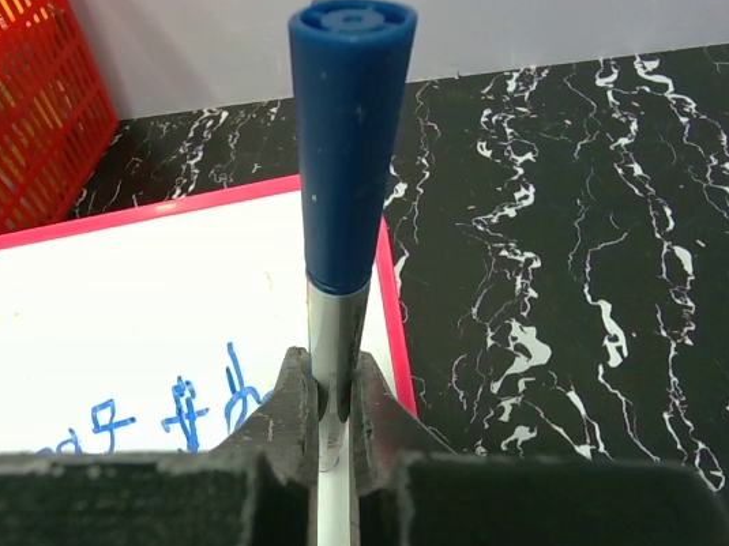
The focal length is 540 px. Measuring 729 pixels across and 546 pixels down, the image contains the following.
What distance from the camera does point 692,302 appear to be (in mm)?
350

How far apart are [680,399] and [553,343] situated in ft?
0.251

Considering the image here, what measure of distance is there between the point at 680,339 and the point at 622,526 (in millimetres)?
353

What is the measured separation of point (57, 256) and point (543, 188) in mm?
366

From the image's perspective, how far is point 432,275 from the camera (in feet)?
1.333

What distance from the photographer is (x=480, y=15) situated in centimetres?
54.5

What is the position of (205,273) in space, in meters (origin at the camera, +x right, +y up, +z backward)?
(-0.063, 0.000, -0.208)

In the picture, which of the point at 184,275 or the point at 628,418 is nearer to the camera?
the point at 184,275

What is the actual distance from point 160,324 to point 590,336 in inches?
10.49

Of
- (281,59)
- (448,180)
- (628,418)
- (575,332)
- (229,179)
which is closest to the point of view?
(628,418)

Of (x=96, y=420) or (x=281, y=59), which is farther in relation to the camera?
(x=281, y=59)

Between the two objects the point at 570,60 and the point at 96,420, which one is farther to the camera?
the point at 570,60

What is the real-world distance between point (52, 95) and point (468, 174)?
41.7 centimetres

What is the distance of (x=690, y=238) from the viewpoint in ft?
1.264

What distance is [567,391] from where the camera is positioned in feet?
1.063

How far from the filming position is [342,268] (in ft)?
0.265

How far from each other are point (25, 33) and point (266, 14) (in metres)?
0.230

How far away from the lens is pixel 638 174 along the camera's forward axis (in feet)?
1.442

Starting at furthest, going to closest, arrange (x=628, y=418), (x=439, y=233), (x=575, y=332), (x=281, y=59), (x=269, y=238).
(x=281, y=59), (x=439, y=233), (x=575, y=332), (x=628, y=418), (x=269, y=238)

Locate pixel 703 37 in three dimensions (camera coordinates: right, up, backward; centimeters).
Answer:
(33.1, 23.0, -54.0)

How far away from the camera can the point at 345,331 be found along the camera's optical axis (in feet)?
0.319

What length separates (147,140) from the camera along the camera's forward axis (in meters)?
0.627

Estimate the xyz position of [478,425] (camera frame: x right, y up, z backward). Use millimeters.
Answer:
(69, -92, -319)
